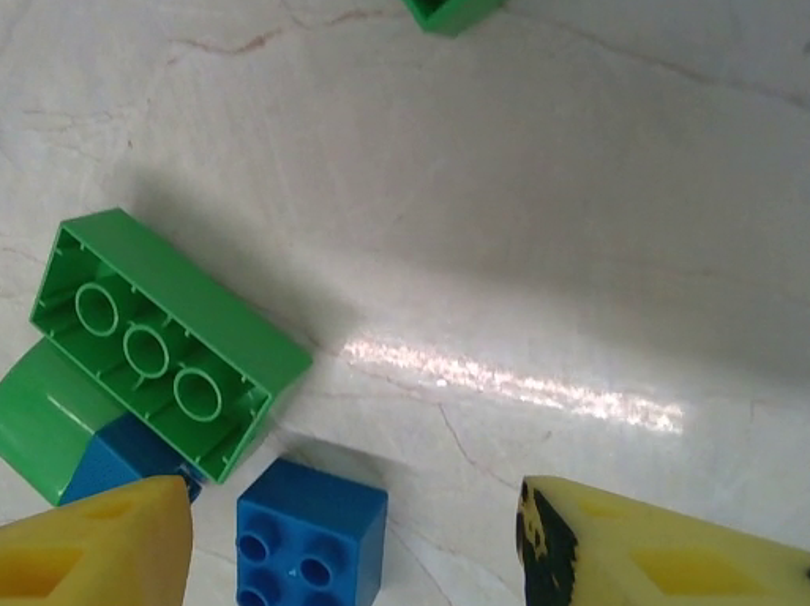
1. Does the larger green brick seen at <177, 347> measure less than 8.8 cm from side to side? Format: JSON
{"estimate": true}
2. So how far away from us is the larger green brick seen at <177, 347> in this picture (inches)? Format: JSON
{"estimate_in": 5.6}
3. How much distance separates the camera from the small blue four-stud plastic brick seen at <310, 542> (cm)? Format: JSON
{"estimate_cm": 14.0}
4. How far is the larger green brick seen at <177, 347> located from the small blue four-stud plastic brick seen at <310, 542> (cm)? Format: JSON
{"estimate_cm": 5.3}
